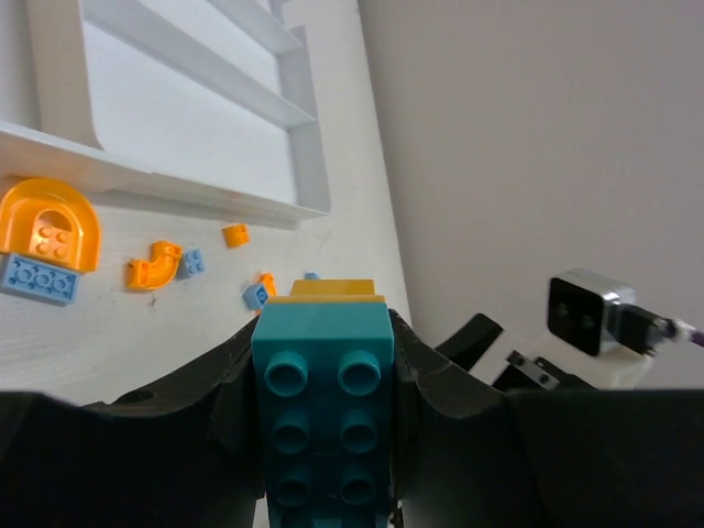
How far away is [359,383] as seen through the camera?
3.81 inches

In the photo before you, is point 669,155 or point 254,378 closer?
point 254,378

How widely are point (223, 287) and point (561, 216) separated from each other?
597 millimetres

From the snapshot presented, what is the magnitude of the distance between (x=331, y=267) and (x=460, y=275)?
1.147 ft

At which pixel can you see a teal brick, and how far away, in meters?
[322,407], 0.100 meters

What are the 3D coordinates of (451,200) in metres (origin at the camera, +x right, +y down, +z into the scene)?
(0.175, -0.125, 0.774)

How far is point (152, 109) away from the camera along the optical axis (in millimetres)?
278

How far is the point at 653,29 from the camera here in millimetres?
651

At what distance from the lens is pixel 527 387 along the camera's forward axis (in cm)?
26.5

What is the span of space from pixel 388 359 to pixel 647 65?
31.07 inches

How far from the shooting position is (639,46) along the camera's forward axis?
65.9cm

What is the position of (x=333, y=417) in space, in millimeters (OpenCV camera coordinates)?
(-5, 34, 100)

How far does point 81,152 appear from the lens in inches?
7.19

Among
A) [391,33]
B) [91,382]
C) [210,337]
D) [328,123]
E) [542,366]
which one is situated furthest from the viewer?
[391,33]

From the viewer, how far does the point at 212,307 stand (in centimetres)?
30.6

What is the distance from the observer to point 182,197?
279 mm

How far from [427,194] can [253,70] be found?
0.45 m

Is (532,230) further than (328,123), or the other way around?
(532,230)
